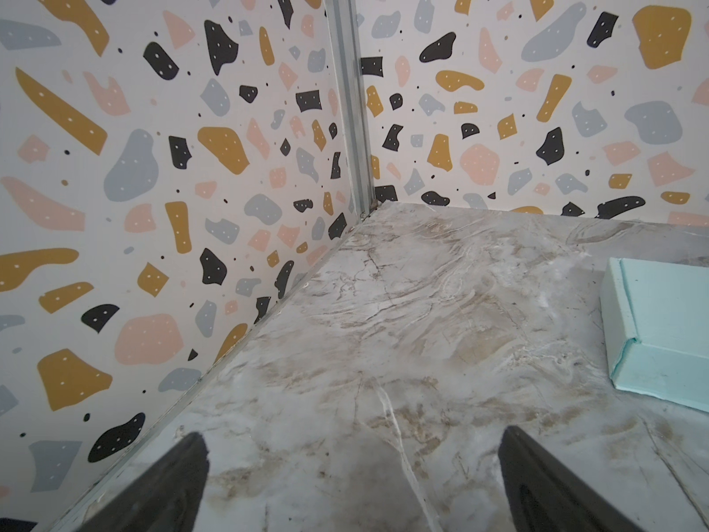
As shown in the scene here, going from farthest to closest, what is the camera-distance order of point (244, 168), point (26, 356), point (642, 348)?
point (244, 168)
point (26, 356)
point (642, 348)

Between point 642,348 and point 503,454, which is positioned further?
point 642,348

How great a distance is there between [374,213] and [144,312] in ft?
1.16

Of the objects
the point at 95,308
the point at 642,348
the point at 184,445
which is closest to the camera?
the point at 184,445

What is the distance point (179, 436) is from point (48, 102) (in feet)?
0.84

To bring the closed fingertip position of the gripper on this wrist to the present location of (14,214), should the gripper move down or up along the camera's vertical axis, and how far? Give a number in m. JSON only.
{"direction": "up", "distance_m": 0.089}

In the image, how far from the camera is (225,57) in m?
0.33

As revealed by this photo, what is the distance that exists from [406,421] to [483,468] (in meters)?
0.06

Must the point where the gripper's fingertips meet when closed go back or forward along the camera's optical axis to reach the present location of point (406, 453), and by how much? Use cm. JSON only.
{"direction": "forward", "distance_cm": 11.2}

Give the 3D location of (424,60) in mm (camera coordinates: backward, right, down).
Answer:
(-439, 100, -272)

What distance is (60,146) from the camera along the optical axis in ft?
0.76

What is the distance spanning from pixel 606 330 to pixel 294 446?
26.6 cm

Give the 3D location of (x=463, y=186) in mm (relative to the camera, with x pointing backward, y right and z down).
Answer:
(-501, 179, -121)

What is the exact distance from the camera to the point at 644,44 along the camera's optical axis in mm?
336

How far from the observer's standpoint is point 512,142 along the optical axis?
43.8cm

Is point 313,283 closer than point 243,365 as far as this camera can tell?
No

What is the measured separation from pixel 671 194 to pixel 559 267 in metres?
0.19

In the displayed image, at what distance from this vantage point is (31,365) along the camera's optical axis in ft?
0.74

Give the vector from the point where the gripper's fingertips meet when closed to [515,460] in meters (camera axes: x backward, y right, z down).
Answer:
(0.009, 0.047, -0.003)

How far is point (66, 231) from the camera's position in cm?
23.8

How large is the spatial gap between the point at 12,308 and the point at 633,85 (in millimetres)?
625

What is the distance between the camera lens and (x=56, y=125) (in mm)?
227

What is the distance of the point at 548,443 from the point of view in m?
0.20

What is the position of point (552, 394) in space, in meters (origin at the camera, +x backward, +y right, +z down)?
(-0.221, 0.148, 0.090)

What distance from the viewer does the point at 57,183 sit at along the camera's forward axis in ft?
0.76

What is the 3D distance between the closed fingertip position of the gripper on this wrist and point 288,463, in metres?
0.15

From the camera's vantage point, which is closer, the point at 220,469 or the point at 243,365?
the point at 220,469
